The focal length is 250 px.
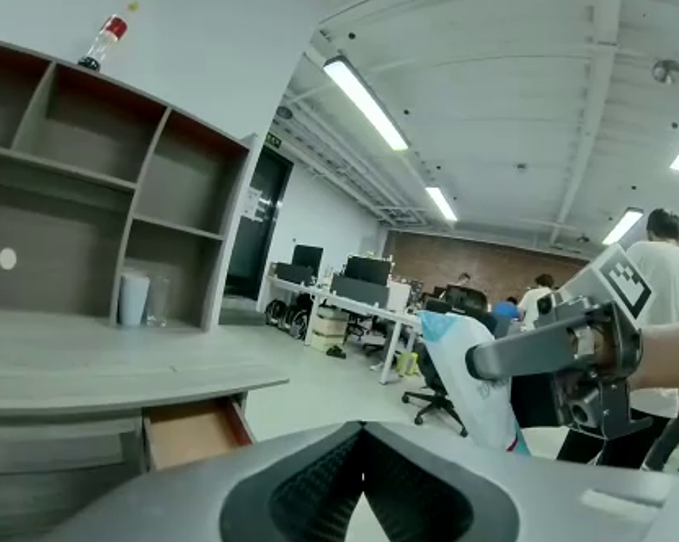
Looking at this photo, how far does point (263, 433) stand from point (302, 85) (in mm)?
3139

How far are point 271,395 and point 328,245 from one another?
11.328 feet

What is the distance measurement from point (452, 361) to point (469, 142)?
326.2 cm

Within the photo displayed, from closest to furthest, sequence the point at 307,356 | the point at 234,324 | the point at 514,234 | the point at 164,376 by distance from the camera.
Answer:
1. the point at 164,376
2. the point at 307,356
3. the point at 234,324
4. the point at 514,234

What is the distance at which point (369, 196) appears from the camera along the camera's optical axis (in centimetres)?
491.1

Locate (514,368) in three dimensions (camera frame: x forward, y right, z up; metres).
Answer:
(0.134, 0.118, -0.063)

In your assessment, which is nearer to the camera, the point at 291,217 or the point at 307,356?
the point at 307,356

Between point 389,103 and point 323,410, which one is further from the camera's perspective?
point 389,103

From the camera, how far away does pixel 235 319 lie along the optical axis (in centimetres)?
332.0

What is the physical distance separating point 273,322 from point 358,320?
52.90 inches

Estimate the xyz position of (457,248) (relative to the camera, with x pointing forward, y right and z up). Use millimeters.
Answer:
(4847, 2452, 507)

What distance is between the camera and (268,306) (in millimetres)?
3911

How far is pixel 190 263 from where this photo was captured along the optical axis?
2.376ft

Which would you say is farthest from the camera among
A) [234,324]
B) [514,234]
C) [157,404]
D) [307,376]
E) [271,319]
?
[514,234]

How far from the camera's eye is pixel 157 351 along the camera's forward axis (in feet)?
1.482

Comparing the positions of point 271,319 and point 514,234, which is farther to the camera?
point 514,234

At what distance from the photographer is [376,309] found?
2.564m

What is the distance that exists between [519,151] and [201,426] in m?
3.491

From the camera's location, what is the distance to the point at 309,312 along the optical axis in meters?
3.591

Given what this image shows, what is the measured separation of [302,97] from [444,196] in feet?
7.756

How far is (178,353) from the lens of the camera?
1.566 feet

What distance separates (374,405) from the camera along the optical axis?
1.861m

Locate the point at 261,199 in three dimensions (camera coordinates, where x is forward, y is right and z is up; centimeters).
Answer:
(383.7, -121.3, 112.3)
